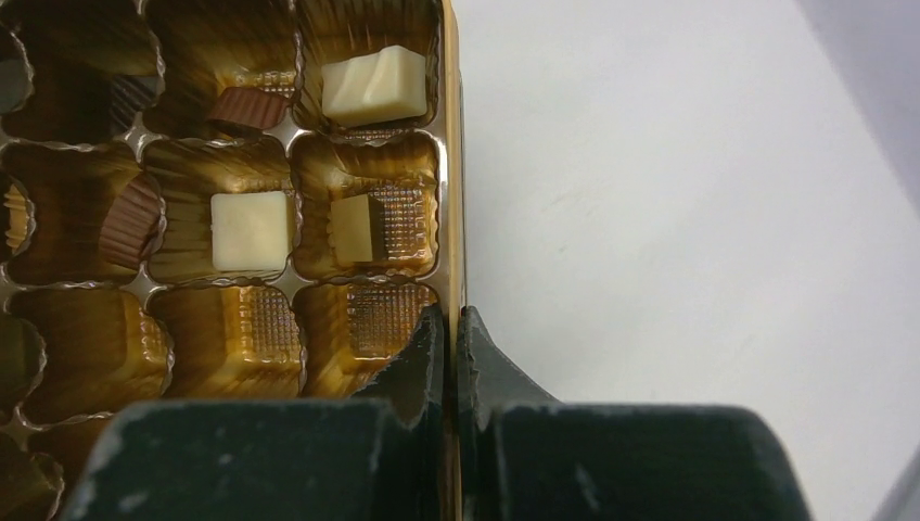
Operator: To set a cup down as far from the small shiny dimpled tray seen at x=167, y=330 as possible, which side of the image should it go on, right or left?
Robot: right
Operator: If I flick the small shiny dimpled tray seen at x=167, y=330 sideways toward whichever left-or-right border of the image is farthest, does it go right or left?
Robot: right
